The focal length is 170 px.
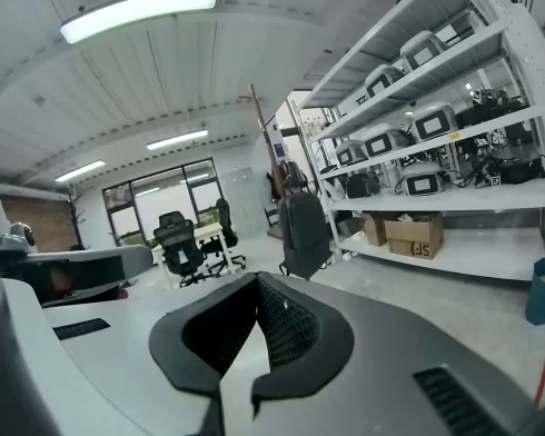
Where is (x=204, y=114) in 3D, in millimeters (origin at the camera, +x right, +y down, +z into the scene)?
(-1216, -1854, 2498)

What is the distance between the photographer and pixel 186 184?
14.291 feet

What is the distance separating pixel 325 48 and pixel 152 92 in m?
2.468

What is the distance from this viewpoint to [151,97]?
1680 mm

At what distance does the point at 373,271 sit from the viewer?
1.533m

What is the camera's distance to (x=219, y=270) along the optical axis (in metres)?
2.460

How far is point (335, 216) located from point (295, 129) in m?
4.745

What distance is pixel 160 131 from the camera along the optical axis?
2.696 m

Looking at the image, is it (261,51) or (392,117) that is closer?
(392,117)

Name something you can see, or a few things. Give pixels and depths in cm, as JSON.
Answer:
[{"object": "backpack", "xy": [304, 233], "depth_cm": 83.3}]

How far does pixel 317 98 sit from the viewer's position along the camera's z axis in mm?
1522

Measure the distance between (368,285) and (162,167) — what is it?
5.037m

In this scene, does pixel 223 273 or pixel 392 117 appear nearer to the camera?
pixel 392 117

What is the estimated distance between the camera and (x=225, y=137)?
427.8 centimetres

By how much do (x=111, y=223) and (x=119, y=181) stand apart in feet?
4.007

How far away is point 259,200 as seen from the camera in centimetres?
454.5

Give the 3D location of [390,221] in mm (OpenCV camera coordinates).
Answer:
(971, 55, 1255)

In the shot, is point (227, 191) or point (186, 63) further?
point (227, 191)
